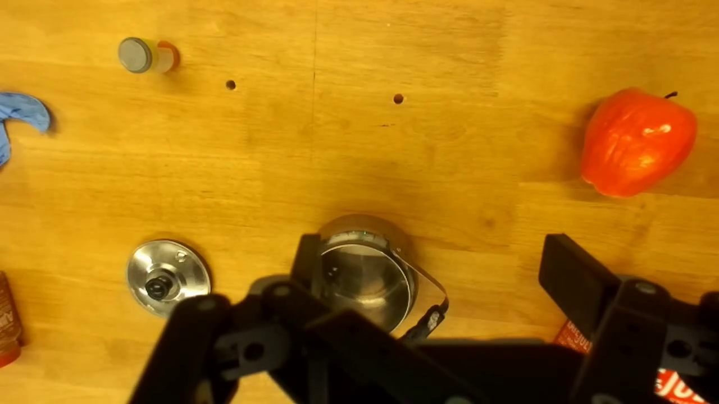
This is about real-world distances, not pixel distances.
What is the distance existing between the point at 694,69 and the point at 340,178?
319 millimetres

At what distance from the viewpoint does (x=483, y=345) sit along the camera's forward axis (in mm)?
96

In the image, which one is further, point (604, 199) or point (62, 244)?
point (62, 244)

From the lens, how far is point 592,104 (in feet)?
1.190

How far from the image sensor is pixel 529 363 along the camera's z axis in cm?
9.0

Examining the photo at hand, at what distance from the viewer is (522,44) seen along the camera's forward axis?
35.4 cm

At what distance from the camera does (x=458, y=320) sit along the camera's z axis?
437 millimetres

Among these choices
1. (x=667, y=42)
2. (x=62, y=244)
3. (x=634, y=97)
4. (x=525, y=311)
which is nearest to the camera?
(x=634, y=97)

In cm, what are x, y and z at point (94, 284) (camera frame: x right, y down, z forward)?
(-30.4, 9.2, 47.1)

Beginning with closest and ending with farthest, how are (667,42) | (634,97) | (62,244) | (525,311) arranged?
1. (634,97)
2. (667,42)
3. (525,311)
4. (62,244)

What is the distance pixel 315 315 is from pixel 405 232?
31.7cm

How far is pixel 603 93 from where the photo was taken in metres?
0.359

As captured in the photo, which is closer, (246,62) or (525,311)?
(246,62)

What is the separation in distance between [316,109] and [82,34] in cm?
23.2

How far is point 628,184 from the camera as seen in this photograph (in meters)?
0.331

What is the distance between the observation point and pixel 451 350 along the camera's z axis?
92mm

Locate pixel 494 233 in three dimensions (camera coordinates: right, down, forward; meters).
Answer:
(0.132, 0.029, 0.405)

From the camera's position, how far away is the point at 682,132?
30.3cm

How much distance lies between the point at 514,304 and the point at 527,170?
0.464 feet

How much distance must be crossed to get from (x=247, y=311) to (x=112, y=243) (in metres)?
0.418

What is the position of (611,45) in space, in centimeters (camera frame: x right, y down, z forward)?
(21.2, -13.5, 34.8)

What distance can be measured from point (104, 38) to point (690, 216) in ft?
1.871

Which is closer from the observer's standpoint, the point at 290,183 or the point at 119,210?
the point at 290,183
